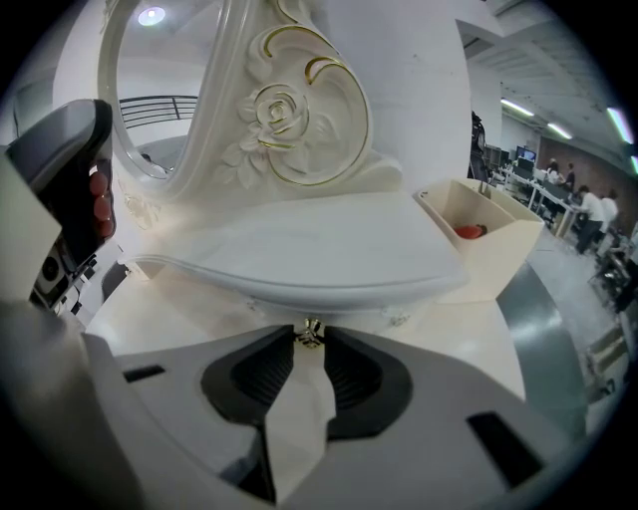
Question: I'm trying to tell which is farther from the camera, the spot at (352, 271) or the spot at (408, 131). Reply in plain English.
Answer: Seen from the camera, of the spot at (352, 271) and the spot at (408, 131) the further one is the spot at (408, 131).

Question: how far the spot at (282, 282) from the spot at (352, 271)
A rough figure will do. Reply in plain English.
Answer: The straight-line distance between the spot at (282, 282) and the spot at (352, 271) is 4 centimeters.

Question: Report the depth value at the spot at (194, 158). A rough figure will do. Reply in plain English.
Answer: The spot at (194, 158) has a depth from the camera of 16 centimeters.

